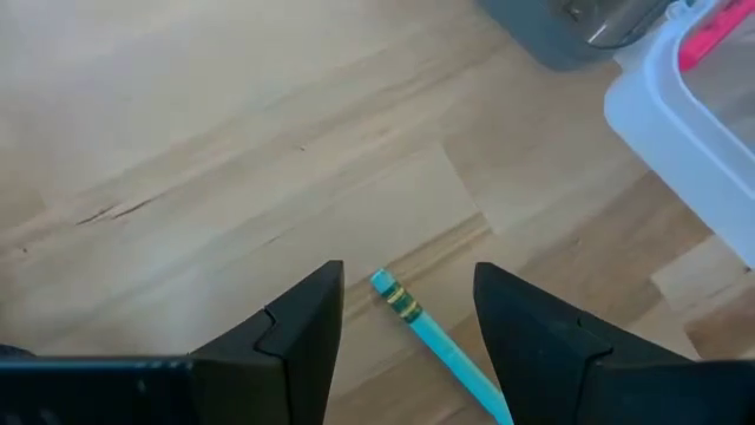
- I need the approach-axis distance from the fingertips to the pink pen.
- 7.7cm
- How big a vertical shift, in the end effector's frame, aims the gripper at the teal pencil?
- 1.9cm down
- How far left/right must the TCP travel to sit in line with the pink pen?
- 12.4cm to the right
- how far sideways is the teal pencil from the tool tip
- 0.2cm to the left
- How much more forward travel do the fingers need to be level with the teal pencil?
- 2.0cm
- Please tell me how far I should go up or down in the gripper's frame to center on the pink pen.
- 6.9cm up
